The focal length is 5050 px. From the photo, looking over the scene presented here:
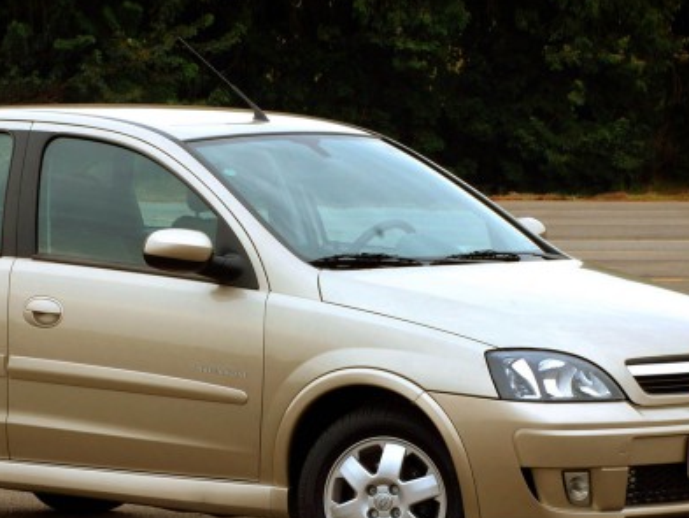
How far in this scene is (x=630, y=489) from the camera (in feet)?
54.2

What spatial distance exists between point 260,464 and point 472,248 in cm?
172

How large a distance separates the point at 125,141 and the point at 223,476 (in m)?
1.62

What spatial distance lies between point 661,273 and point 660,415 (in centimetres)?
3304

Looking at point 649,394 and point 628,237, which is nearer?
point 649,394

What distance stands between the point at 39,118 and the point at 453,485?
3.24m

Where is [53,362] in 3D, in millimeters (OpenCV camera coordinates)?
(-1043, 371, 18074)

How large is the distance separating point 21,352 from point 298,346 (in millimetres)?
1555

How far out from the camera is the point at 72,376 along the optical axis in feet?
59.0

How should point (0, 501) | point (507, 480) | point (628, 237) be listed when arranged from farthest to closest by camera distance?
point (628, 237) > point (0, 501) > point (507, 480)

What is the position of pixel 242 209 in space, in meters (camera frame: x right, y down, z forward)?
(-0.36, -0.17, 17.75)

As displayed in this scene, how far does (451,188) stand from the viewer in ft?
65.7

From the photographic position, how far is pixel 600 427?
641 inches

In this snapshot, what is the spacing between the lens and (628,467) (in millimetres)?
16410

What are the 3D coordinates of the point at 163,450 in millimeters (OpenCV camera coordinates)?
(-632, 669, 17673)

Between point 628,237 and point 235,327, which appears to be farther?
point 628,237

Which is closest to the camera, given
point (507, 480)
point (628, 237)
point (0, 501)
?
point (507, 480)

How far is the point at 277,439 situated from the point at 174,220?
1.33 meters

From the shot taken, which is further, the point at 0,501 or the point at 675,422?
the point at 0,501

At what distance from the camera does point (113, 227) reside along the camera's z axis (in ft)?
60.1

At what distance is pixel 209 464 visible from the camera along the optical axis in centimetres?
1752

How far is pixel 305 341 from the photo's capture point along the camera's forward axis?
671 inches

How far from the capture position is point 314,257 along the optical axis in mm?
17568
